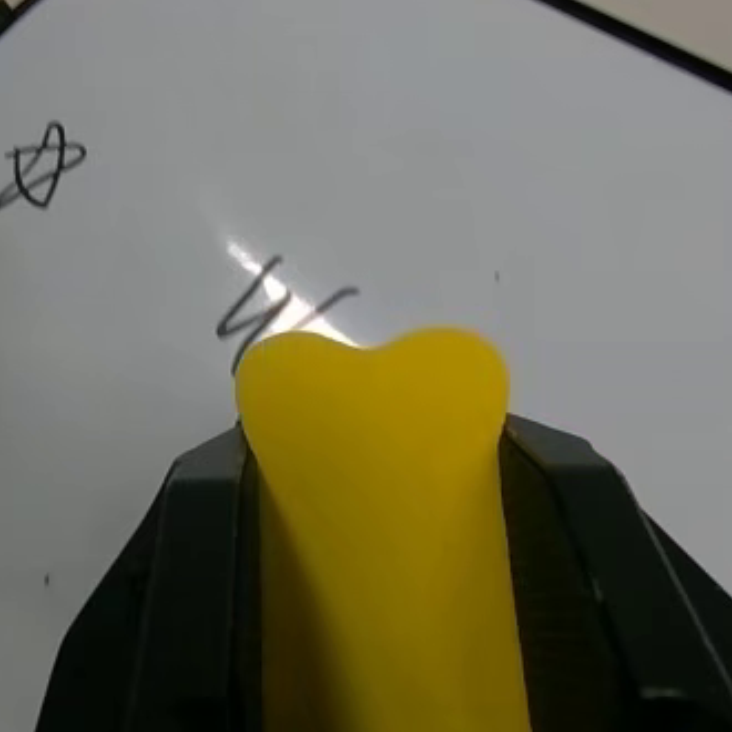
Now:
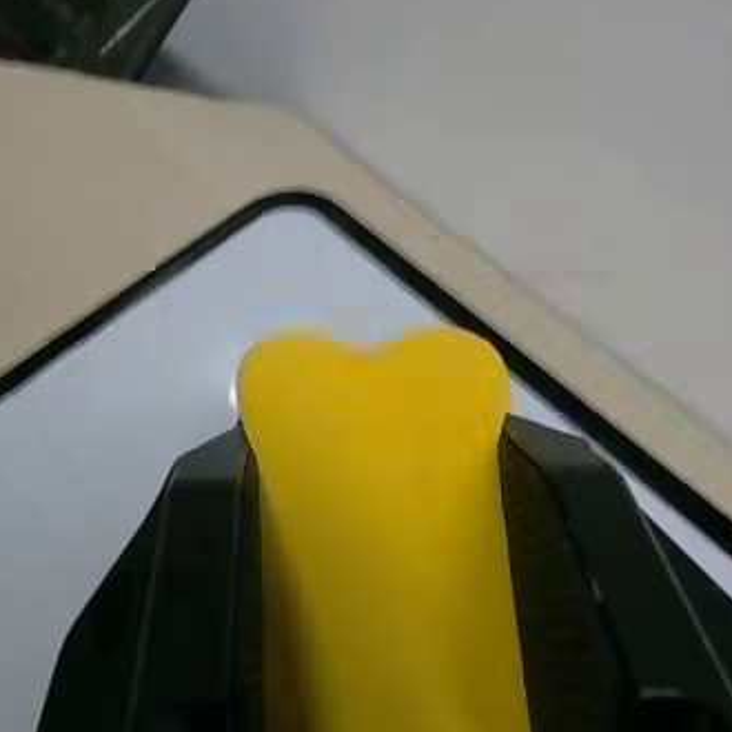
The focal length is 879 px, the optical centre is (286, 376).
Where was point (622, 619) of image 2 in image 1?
on the gripper
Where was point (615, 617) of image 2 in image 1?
on the gripper
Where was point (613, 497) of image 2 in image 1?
on the gripper
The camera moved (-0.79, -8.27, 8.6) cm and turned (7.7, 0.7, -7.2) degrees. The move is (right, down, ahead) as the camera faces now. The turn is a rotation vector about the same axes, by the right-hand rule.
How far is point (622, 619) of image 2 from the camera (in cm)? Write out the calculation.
Same point in image 1: it moves with the camera, so can't triangulate
Estimated depth ≈ 6.4 cm
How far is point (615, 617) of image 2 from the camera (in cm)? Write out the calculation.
Same point in image 1: it moves with the camera, so can't triangulate
Estimated depth ≈ 6.4 cm
